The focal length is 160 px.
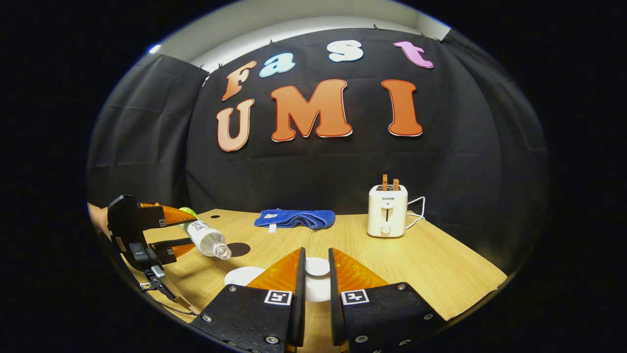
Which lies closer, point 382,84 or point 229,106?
point 382,84

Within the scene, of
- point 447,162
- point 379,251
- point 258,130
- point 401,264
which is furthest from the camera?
point 258,130

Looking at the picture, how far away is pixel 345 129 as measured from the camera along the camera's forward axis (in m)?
0.575

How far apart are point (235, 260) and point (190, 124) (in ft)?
3.796

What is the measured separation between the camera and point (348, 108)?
1.821ft

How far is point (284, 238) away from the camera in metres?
0.471

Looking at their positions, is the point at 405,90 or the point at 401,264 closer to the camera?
the point at 401,264

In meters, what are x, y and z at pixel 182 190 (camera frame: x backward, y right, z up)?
(-0.802, -0.935, -0.078)

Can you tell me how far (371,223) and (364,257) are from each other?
135 millimetres

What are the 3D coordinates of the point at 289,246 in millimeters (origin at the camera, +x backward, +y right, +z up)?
(-413, -74, -218)

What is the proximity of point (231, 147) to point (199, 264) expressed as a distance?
0.662 metres

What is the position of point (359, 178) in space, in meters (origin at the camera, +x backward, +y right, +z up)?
(-0.604, 0.179, 0.009)

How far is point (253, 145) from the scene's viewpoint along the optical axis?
69.8cm

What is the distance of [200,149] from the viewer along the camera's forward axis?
0.799m

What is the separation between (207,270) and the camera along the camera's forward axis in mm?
246

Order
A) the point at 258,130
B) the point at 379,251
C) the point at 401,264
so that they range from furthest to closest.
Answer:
the point at 258,130 → the point at 379,251 → the point at 401,264

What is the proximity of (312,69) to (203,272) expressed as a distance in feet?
3.151

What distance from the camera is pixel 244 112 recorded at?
2.268 feet

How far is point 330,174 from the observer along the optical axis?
0.633m

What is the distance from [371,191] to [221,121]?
0.889 metres

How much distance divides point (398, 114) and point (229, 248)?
2.604 ft

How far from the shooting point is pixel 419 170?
20.35 inches

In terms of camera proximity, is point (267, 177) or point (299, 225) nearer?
point (299, 225)
